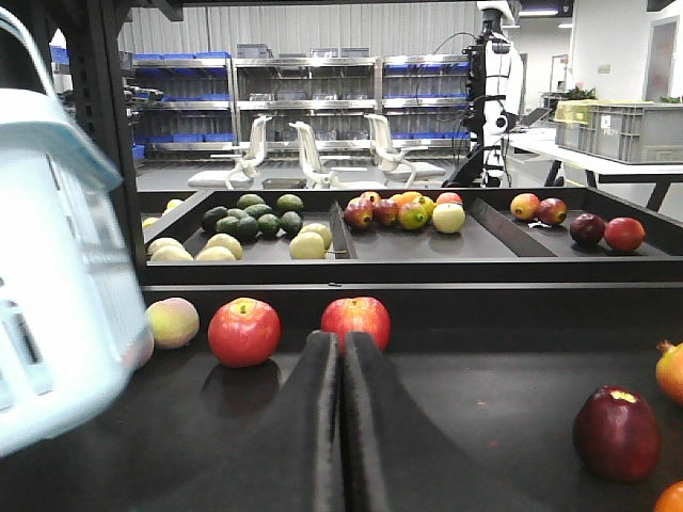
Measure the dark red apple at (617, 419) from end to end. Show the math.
Actual size ≈ 8.6 cm
Opposite edges: (617, 386), (617, 480)
Size in pixels = 480 - 386 = 94 px
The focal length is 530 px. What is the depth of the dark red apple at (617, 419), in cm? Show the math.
Distance from the camera = focal length * actual size / size in pixels = 530 * 8.6 / 94 = 48.5 cm
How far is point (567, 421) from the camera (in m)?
0.612
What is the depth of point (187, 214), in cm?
136.8
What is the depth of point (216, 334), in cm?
71.4
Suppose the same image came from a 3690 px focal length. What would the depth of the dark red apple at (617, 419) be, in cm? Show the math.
Distance from the camera = focal length * actual size / size in pixels = 3690 * 8.6 / 94 = 337.6 cm
